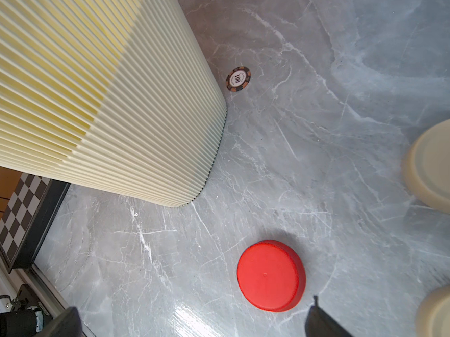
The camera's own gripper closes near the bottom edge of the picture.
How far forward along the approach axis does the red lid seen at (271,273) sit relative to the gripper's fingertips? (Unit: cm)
11.4
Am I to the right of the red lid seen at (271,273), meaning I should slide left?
Nope.
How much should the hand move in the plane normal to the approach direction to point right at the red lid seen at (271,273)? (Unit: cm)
8.0 to the right, 9.2 down
